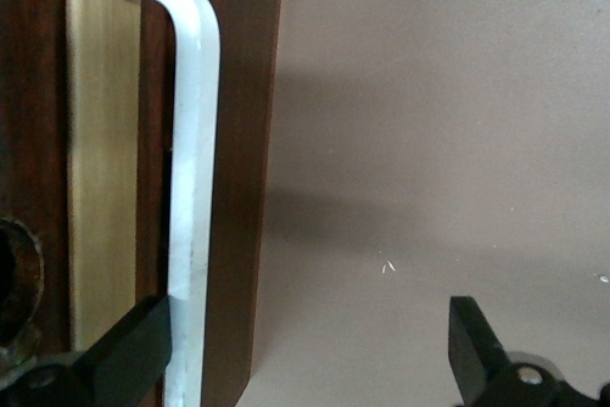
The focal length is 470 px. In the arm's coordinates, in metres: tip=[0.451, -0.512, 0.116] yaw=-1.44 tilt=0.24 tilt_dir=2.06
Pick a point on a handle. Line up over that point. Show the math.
Handle: pixel (192, 179)
Spot straight below the gripper: (368, 209)
Error right in the picture ≈ -0.025 m
Error up in the picture ≈ 0.057 m
Picture right, in the arm's axes = (cos(yaw), sin(yaw)) = (cos(-1.44), sin(-1.44)) = (0.130, -0.991)
Picture up, in the arm's axes = (-sin(yaw), cos(yaw)) = (0.991, 0.130)
Move = error right * picture right + error up * picture up = -0.025 * (0.130, -0.991) + 0.057 * (0.991, 0.130) = (0.053, 0.032) m
Target = tip + move = (0.451, -0.512) + (0.053, 0.032) = (0.504, -0.480) m
Length of the move = sqrt(0.053^2 + 0.032^2) = 0.062 m
Lined up already (within 0.02 m)? 0.062 >= 0.02, so no
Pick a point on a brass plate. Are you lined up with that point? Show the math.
Brass plate: pixel (105, 112)
Spot straight below the gripper: (368, 209)
Error right in the picture ≈ -0.053 m
Error up in the picture ≈ 0.076 m
Picture right, in the arm's axes = (cos(yaw), sin(yaw)) = (cos(-1.44), sin(-1.44)) = (0.130, -0.991)
Picture up, in the arm's axes = (-sin(yaw), cos(yaw)) = (0.991, 0.130)
Move = error right * picture right + error up * picture up = -0.053 * (0.130, -0.991) + 0.076 * (0.991, 0.130) = (0.068, 0.062) m
Target = tip + move = (0.451, -0.512) + (0.068, 0.062) = (0.519, -0.450) m
Length of the move = sqrt(0.068^2 + 0.062^2) = 0.092 m
Lined up (within 0.02 m)? 0.092 >= 0.02, so no
